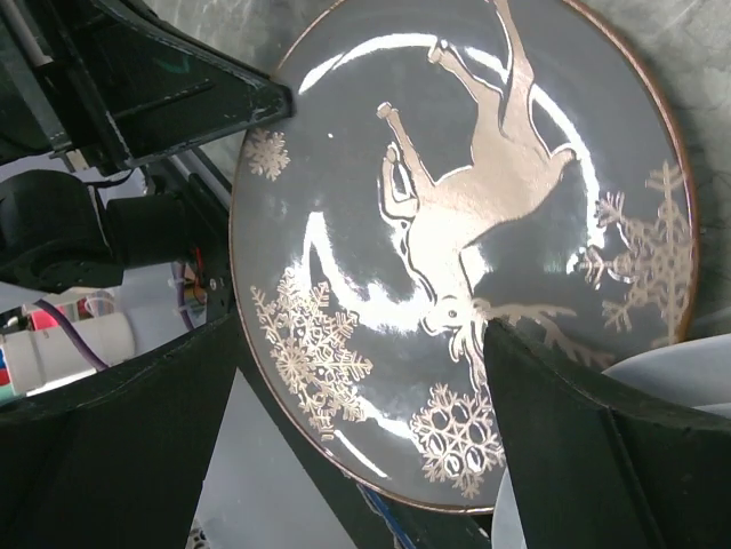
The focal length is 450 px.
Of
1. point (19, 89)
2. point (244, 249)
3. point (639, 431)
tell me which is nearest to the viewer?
point (639, 431)

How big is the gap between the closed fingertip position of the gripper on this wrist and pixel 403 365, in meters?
0.058

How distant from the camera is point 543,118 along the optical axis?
14.8 centimetres

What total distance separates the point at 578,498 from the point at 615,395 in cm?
2.0

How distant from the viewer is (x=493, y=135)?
0.163 metres

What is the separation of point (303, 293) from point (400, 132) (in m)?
0.096

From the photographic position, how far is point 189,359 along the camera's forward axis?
111 millimetres

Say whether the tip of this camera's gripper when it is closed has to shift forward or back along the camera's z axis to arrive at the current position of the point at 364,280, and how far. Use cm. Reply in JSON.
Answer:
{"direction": "forward", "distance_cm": 6.3}

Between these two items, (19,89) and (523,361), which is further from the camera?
(19,89)

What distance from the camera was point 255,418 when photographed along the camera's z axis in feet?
1.315

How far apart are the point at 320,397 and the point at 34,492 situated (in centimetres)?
16.7

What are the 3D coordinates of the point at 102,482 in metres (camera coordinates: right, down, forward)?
(-0.047, 0.036, 0.076)

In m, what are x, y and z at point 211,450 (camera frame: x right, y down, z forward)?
(-0.046, 0.051, 0.127)

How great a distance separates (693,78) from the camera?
0.411ft

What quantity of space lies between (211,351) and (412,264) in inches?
3.79

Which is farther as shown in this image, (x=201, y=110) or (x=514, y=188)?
(x=201, y=110)

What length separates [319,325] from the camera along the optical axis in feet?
0.752

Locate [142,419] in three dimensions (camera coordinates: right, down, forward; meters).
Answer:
(-0.046, 0.029, 0.089)

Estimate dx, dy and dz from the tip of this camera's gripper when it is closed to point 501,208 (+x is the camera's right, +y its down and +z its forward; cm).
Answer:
(5.2, -4.2, 1.6)

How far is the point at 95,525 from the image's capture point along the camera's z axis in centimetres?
7.7

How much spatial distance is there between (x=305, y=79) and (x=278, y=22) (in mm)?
83

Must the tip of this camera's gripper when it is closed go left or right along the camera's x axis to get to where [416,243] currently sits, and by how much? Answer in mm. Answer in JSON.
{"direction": "right", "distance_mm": 23}

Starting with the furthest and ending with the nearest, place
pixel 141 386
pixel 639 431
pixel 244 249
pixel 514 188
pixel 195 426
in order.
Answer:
pixel 244 249, pixel 514 188, pixel 195 426, pixel 141 386, pixel 639 431

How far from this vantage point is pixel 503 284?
16.6 cm

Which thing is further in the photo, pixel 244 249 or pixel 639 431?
pixel 244 249

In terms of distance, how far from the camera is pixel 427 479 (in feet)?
0.609

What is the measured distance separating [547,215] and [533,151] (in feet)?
0.073
